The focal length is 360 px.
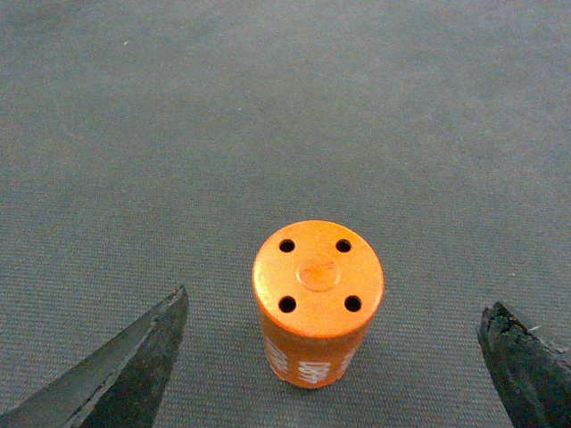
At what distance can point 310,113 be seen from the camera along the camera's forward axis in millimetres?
315

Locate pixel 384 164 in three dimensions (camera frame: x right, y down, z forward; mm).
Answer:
(71, -44, 274)

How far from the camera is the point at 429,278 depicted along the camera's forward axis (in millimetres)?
211

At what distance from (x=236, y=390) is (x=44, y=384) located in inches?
3.65

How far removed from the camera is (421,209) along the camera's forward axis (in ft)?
0.804

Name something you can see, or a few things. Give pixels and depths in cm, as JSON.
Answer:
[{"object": "orange cap", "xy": [318, 286], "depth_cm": 11.7}]

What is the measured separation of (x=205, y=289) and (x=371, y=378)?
0.101 metres

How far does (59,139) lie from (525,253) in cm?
35.1

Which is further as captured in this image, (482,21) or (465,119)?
(482,21)

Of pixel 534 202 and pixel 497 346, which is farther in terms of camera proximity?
pixel 534 202

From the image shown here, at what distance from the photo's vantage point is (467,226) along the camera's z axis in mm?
236

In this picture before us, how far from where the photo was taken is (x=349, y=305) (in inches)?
4.65

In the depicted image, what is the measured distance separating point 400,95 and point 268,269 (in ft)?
0.916

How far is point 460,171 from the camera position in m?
0.271

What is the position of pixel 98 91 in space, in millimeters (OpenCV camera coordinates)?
(-180, -123, 334)

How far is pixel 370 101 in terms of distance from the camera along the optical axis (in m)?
0.330

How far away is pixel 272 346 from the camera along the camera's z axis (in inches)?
5.26

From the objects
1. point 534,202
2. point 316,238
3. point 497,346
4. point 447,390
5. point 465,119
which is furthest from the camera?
point 465,119
